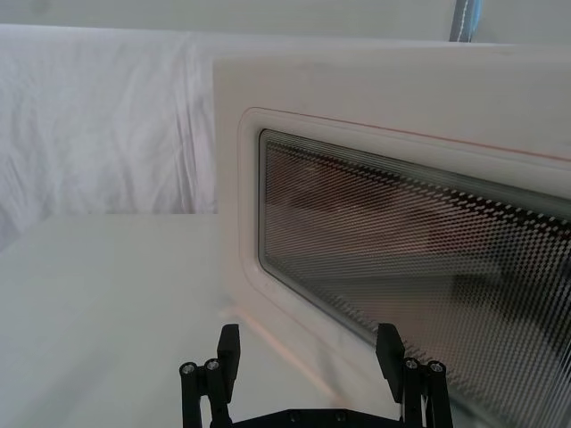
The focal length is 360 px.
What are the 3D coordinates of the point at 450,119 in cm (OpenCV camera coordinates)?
(6.8, -4.0, 14.7)

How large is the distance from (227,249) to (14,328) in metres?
0.226

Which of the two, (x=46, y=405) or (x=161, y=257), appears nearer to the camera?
(x=46, y=405)

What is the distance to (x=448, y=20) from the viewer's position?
867 mm

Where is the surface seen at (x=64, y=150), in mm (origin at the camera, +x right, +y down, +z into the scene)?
(-406, -118, 637)

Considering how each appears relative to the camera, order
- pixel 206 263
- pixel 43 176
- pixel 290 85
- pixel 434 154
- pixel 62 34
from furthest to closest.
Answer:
pixel 43 176, pixel 62 34, pixel 206 263, pixel 290 85, pixel 434 154

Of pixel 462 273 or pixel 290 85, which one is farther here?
pixel 290 85

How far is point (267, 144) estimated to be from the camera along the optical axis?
274 millimetres

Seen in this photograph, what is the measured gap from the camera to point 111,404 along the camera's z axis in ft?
0.899

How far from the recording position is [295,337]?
29.9cm

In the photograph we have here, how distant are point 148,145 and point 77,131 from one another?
0.125 metres

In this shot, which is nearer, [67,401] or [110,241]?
[67,401]

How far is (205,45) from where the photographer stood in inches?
23.68

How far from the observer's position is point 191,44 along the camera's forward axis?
1.966 ft

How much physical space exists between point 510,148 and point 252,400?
0.834 ft

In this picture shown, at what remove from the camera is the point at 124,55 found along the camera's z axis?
0.593 meters

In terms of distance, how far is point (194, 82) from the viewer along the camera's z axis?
0.617 m

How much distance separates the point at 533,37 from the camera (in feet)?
2.959

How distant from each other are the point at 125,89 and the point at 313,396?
57.7 centimetres

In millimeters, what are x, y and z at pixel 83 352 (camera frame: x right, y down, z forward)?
(-188, 127, 322)

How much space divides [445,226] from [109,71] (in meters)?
0.624

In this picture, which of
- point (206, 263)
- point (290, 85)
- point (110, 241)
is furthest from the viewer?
point (110, 241)

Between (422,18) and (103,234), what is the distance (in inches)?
33.89
